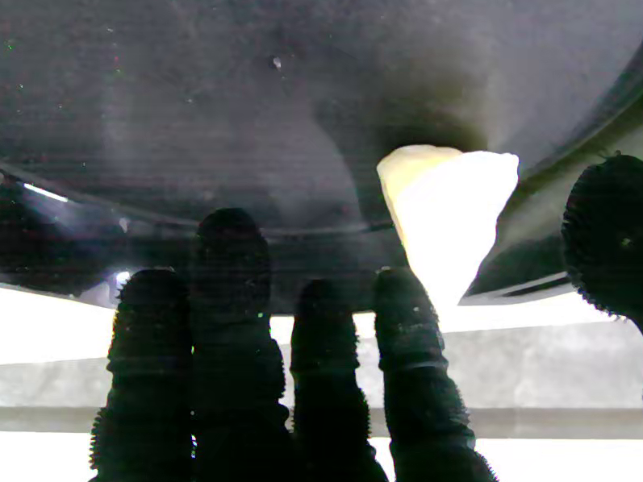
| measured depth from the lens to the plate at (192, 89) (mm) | 112 |
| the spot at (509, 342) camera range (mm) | 360 |
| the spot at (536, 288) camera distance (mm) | 142 |
